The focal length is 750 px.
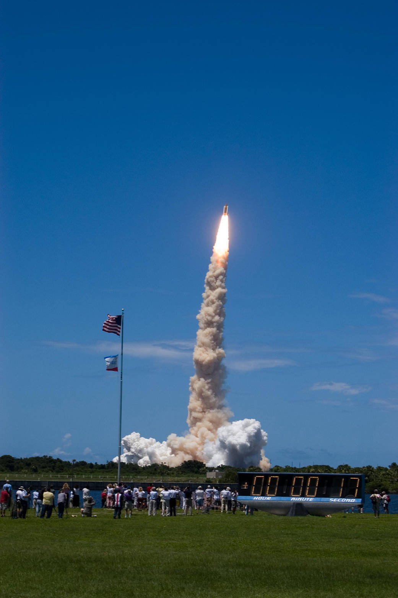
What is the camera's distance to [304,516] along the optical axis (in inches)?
1753

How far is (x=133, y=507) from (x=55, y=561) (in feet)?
92.8

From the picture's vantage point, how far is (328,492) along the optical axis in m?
44.2

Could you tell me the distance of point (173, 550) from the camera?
2530 cm

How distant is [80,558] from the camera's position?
22.7 m

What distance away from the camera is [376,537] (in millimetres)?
31406

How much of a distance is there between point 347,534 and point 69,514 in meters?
17.0

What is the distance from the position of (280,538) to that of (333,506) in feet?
49.5

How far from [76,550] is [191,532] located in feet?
26.7

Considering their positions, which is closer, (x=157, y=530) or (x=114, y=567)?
(x=114, y=567)

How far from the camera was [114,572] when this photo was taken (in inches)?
805

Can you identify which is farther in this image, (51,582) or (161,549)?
(161,549)

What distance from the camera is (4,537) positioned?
92.2 feet

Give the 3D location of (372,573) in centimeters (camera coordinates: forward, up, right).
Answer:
(2128, -778, 492)

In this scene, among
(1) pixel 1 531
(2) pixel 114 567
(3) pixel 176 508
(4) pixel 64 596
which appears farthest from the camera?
(3) pixel 176 508

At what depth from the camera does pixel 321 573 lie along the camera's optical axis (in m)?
21.0

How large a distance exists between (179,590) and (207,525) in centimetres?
1732

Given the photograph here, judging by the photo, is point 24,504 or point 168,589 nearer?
point 168,589

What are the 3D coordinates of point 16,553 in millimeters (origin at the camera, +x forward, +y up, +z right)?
(23453, -7934, -5687)

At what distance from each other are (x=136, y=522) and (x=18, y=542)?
408 inches

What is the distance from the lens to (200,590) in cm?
1847

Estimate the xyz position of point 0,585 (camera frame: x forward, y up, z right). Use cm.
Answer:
(1823, -695, -482)

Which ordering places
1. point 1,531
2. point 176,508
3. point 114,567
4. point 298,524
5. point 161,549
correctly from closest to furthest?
point 114,567
point 161,549
point 1,531
point 298,524
point 176,508
